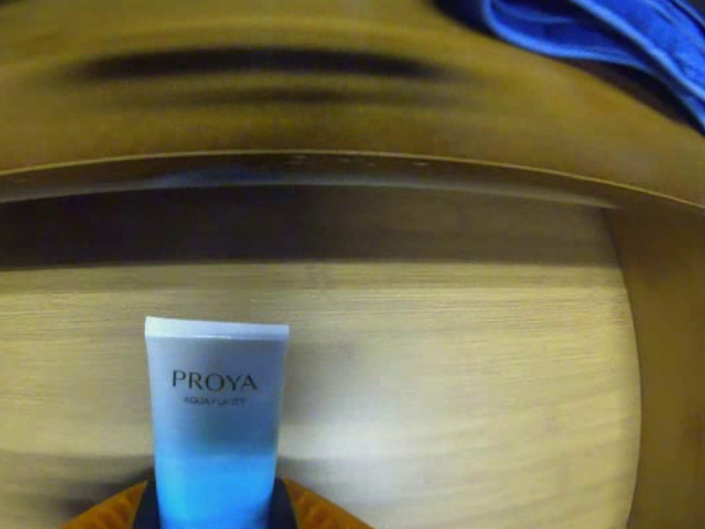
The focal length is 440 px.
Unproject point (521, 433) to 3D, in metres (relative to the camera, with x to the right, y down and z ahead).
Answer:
(0.091, 0.090, 0.196)

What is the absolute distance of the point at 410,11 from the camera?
140 millimetres

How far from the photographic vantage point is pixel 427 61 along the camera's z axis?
0.128 m

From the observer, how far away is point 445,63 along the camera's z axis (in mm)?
130

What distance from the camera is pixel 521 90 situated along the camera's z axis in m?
0.134

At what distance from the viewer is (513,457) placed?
190mm

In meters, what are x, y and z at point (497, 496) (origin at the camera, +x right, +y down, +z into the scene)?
(0.080, 0.121, 0.180)

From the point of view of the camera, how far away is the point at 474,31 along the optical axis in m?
0.142

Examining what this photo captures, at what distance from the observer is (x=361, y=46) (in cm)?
12.5

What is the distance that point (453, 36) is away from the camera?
0.453 feet

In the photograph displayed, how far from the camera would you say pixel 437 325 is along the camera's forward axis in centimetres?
20.5
